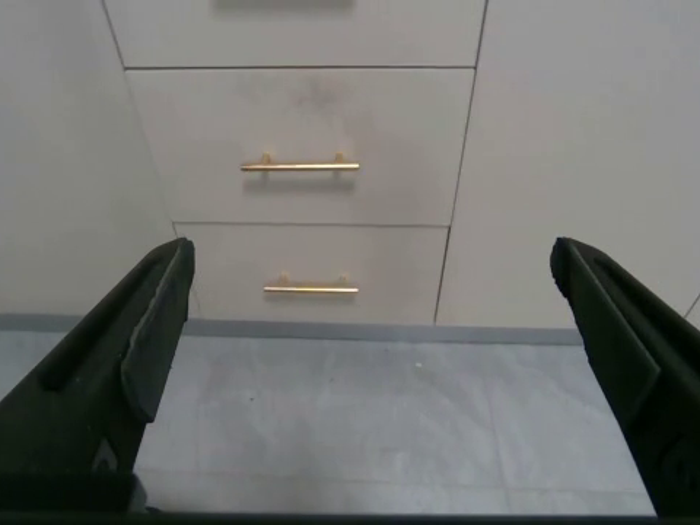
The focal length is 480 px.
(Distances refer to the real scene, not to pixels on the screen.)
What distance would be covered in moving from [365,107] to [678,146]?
1.269 feet

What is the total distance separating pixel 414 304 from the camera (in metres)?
0.789

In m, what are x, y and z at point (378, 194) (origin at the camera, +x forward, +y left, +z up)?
(0.641, -0.038, 0.090)

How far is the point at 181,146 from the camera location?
1.978 ft

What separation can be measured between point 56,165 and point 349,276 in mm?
437

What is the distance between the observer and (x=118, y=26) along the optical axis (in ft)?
1.667

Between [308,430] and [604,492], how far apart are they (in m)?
0.456

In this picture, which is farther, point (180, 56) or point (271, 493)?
point (271, 493)

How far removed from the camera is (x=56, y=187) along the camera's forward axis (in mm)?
658

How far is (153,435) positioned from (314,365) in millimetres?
290

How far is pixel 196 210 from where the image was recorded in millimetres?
672

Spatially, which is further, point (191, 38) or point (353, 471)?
point (353, 471)

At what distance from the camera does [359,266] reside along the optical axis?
73.2 cm

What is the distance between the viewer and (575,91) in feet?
1.774

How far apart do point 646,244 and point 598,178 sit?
0.515 ft

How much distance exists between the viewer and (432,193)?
0.637 metres

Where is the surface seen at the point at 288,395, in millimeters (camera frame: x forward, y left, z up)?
(831, 107, -232)

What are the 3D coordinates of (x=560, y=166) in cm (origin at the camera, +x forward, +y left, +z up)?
(60.8, -26.6, 12.0)

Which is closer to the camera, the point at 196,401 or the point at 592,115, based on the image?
the point at 592,115

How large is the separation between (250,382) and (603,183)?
638mm

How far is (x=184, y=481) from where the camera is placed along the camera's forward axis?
71.8cm
